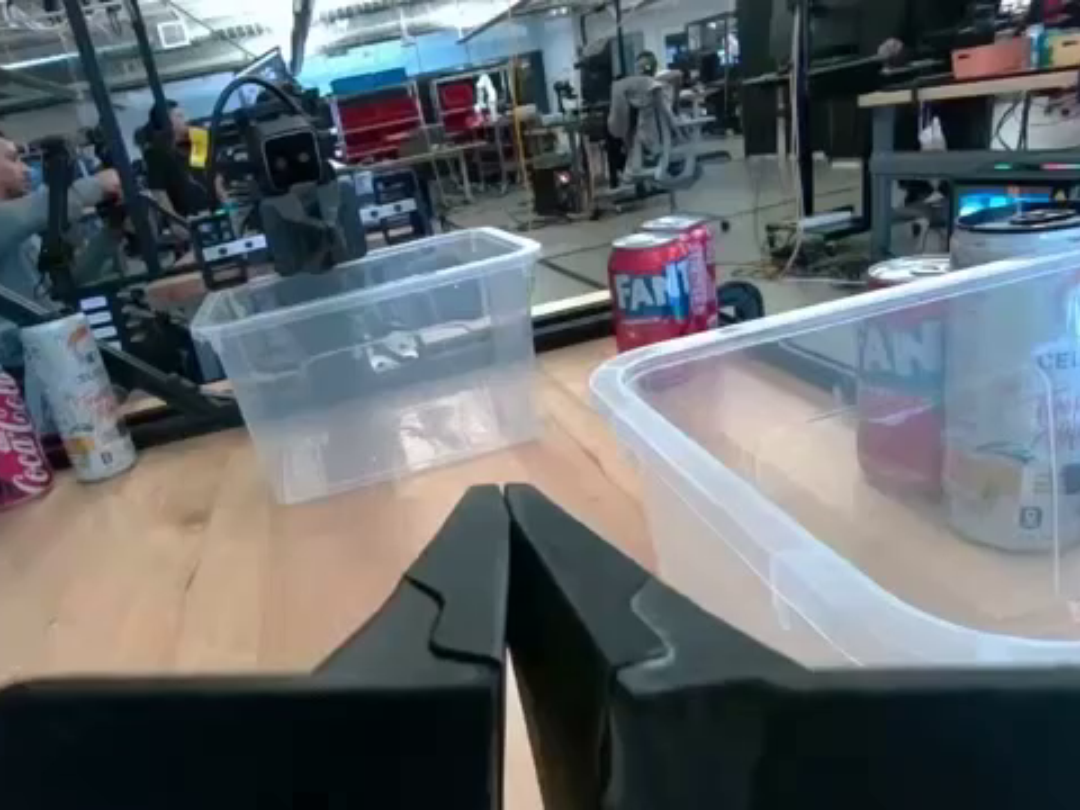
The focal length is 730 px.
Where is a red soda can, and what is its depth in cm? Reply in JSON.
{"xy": [649, 277], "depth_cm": 61.1}
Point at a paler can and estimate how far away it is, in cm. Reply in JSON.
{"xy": [59, 345], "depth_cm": 64.3}
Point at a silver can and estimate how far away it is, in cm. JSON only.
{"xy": [1033, 329], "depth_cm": 30.3}
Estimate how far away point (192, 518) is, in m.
0.54
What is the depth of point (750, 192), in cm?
468.6
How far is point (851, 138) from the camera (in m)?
3.70
